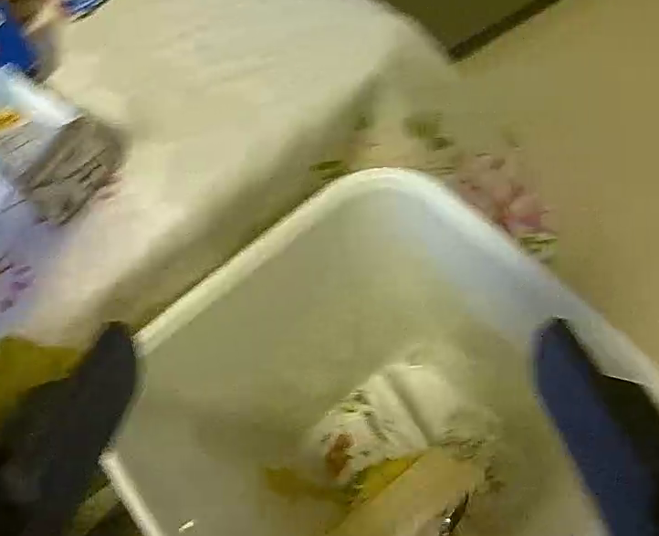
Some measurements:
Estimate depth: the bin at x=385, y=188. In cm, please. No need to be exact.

The bin at x=385, y=188 sits about 30 cm away.

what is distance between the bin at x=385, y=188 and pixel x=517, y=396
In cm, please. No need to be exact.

18 cm

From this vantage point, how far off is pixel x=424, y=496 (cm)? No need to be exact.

40 cm.

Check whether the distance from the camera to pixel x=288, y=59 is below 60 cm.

Yep.

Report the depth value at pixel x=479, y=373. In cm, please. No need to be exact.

I'd estimate 41 cm.

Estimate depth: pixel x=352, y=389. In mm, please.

Estimated at 491 mm.

